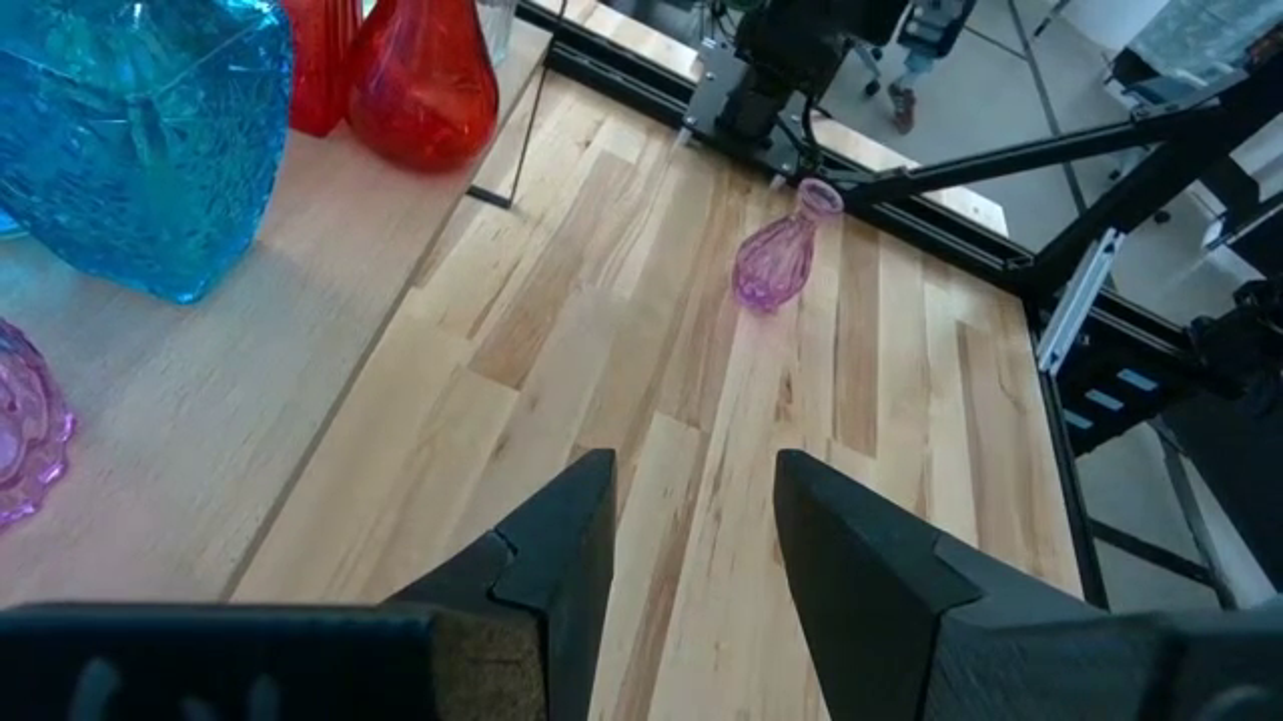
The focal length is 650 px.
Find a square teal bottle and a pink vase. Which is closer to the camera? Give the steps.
Square teal bottle: at (145, 81), depth ≈ 16.2 cm
Pink vase: at (776, 251), depth ≈ 51.2 cm
Depths: 16.2 < 51.2
Closer to the camera: square teal bottle
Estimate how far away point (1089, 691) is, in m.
0.042
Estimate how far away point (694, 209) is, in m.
0.605
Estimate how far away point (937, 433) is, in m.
0.542
